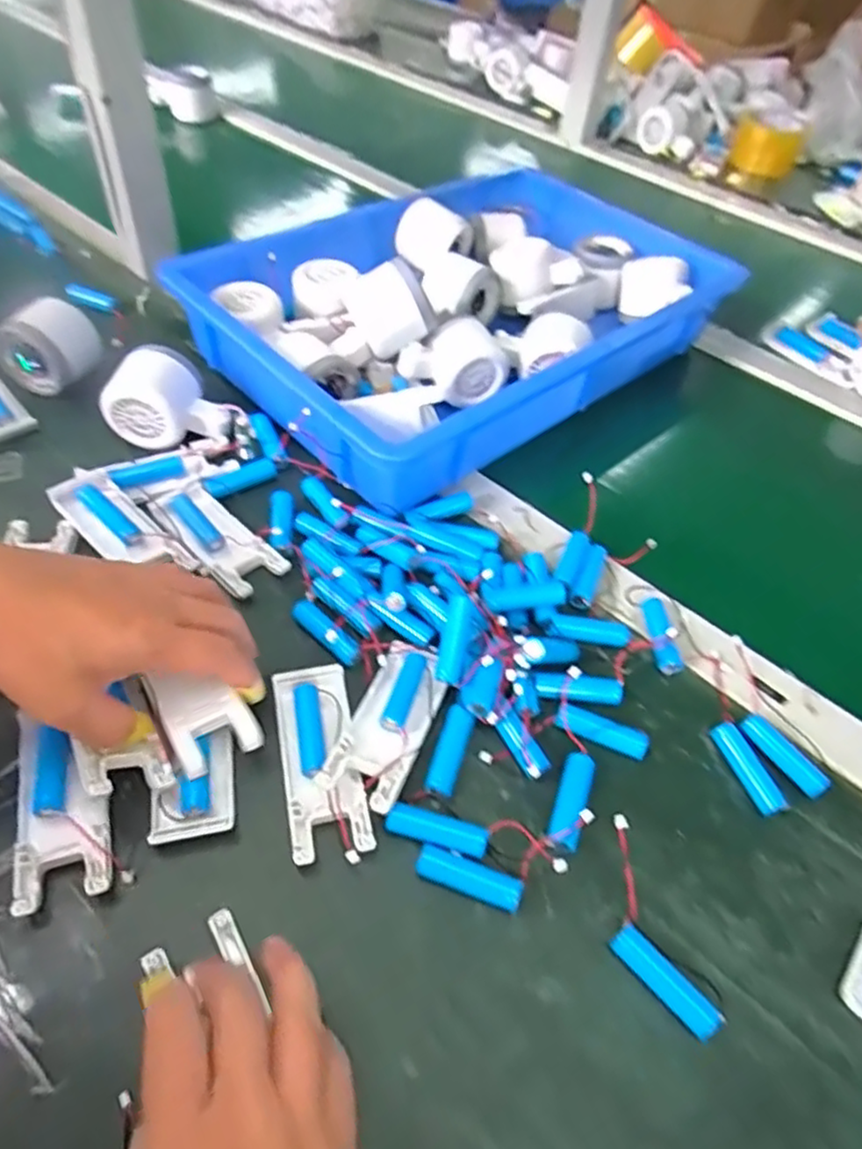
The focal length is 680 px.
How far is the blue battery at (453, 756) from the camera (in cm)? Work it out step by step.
Opposite edges: (463, 706), (434, 794)
True span ≈ 5.1 cm
Span in pixels = √((463 − 434)² + (794 − 706)²) = 93 px
Depth = focal length × true span / span in pixels = 680 × 5.1 / 93 = 37.3 cm
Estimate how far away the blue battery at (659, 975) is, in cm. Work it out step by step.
Opposite edges: (616, 932), (715, 1032)
True span ≈ 6.4 cm
Span in pixels = √((715 − 616)² + (1032 − 932)²) = 141 px
Depth = focal length × true span / span in pixels = 680 × 6.4 / 141 = 30.9 cm
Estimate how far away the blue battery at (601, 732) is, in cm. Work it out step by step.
Opposite edges: (556, 713), (648, 750)
True span ≈ 5.6 cm
Span in pixels = √((648 − 556)² + (750 − 713)²) = 99 px
Depth = focal length × true span / span in pixels = 680 × 5.6 / 99 = 38.5 cm
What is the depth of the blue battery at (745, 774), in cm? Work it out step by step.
Opposite edges: (718, 724), (777, 813)
True span ≈ 6.0 cm
Span in pixels = √((777 − 718)² + (813 − 724)²) = 107 px
Depth = focal length × true span / span in pixels = 680 × 6.0 / 107 = 38.1 cm
